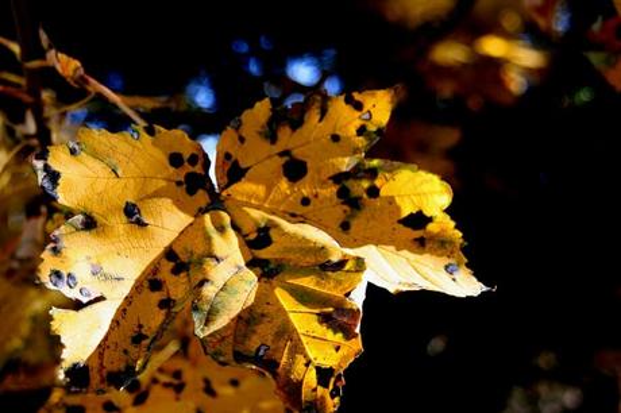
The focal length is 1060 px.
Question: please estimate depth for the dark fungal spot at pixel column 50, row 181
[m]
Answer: Looks like 0.297 metres.

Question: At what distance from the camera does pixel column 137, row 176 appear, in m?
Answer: Around 0.312 metres.

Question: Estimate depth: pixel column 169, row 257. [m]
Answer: Roughly 0.311 metres.

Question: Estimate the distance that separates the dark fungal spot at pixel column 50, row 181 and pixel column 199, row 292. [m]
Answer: Estimated: 0.052 metres.

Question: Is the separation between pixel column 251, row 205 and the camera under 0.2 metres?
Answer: Nope.

